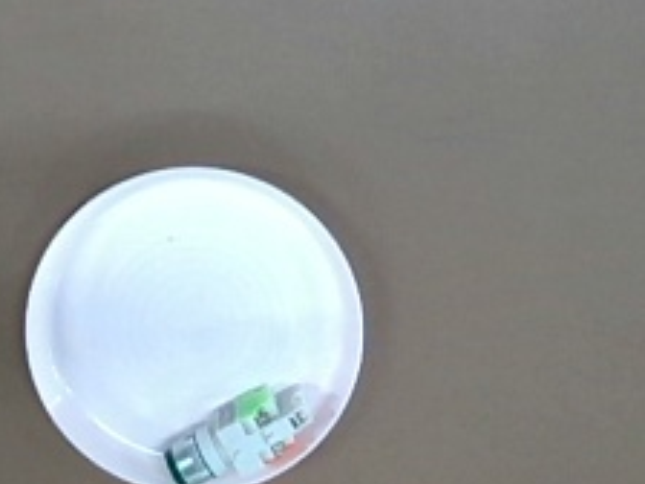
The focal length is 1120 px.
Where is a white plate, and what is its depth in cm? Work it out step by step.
Pixel: (191, 286)
Edge pixels: (27, 331), (361, 331)
Apparent size = 361 - 27 = 334 px
Physical size: about 18.4 cm
Distance from the camera = focal length * physical size / apparent size = 1120 * 18.4 / 334 = 61.7 cm
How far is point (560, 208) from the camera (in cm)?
61.5
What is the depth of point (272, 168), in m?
0.615
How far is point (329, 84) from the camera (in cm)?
60.9
